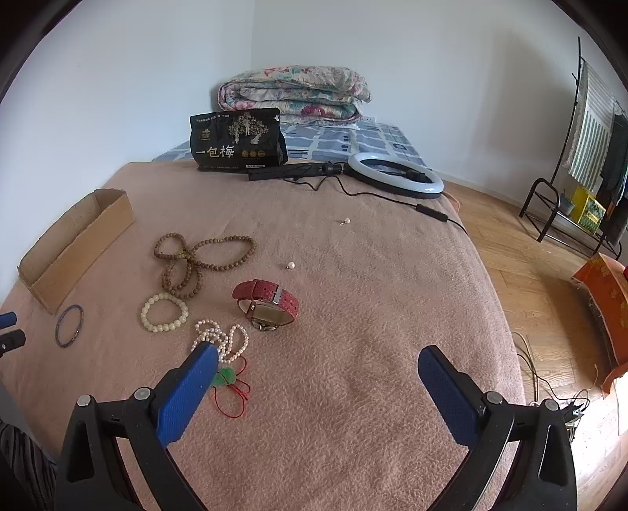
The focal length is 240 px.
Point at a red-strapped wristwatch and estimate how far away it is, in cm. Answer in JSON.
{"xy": [267, 298], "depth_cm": 20.5}
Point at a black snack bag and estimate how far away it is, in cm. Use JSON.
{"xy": [238, 140], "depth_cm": 46.7}
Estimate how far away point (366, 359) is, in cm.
22.3
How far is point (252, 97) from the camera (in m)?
0.923
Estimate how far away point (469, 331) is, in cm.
24.6
